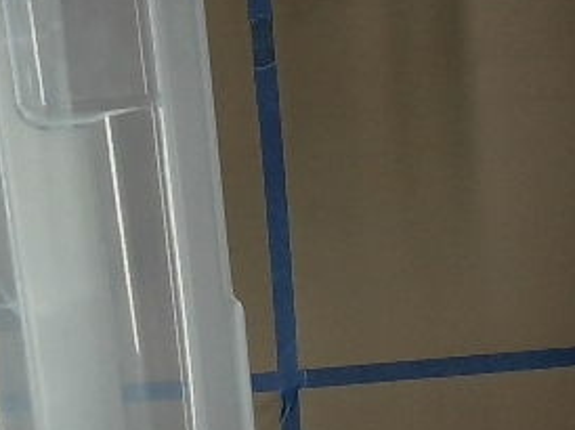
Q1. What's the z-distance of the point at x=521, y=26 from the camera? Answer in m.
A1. 0.447 m.

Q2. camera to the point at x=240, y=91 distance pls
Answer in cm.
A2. 44.6 cm.

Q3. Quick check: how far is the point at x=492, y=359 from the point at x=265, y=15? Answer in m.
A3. 0.202 m.

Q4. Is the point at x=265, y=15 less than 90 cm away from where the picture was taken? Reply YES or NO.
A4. YES.

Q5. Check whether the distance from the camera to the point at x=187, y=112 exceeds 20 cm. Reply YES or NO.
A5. YES.

